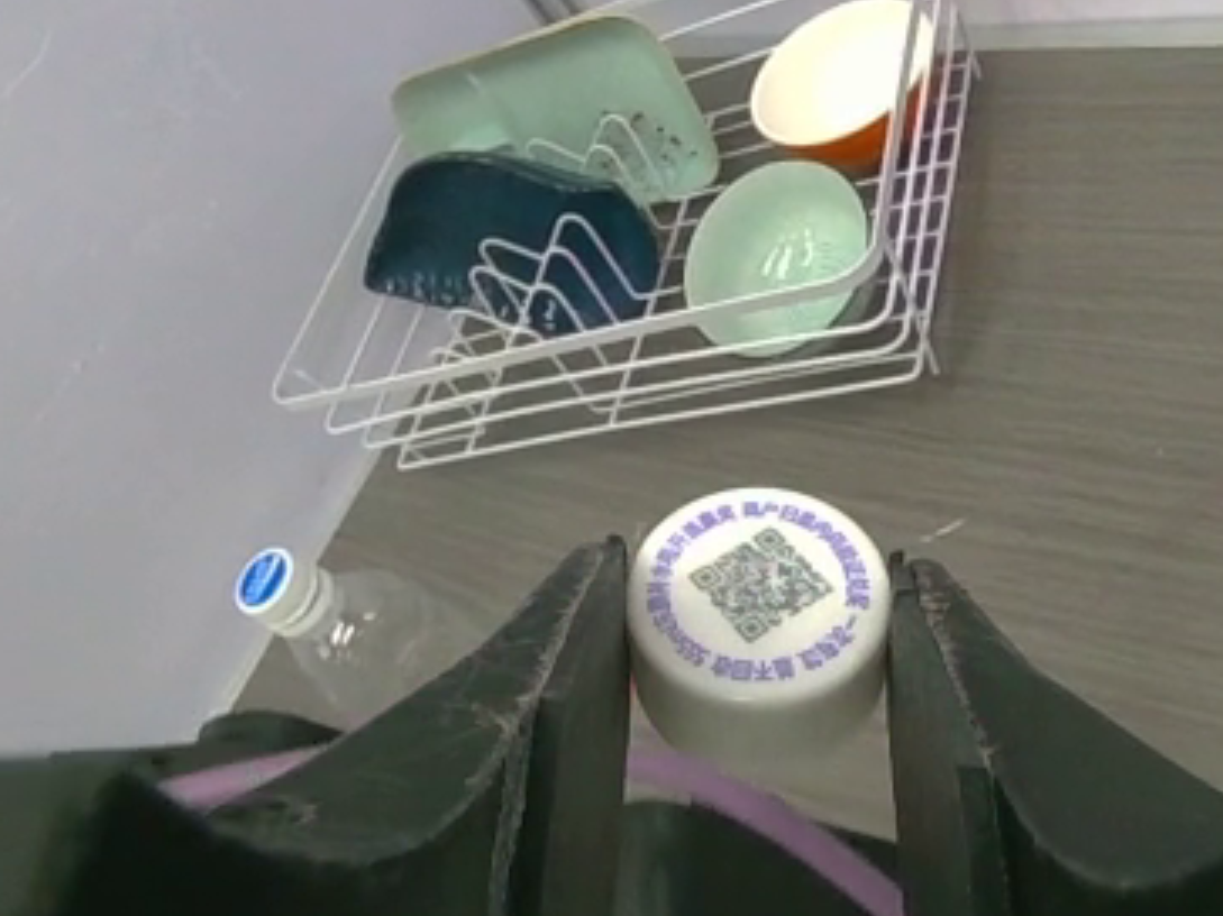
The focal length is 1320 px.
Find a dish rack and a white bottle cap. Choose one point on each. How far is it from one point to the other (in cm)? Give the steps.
Dish rack: pixel (490, 402), depth ≈ 86.2 cm
White bottle cap: pixel (759, 587), depth ≈ 14.0 cm
Gap in the image plane ≈ 19.5 cm
Depth gap = 86.2 - 14.0 = 72.2 cm
Distance = sqrt(gap in the image plane^2 + depth gap^2) = sqrt(19.5^2 + 72.2^2) = 74.8 cm
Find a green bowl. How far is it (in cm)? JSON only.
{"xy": [790, 223], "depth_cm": 71.5}
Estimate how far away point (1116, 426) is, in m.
0.648
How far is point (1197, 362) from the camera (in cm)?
64.6
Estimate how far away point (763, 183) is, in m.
0.714
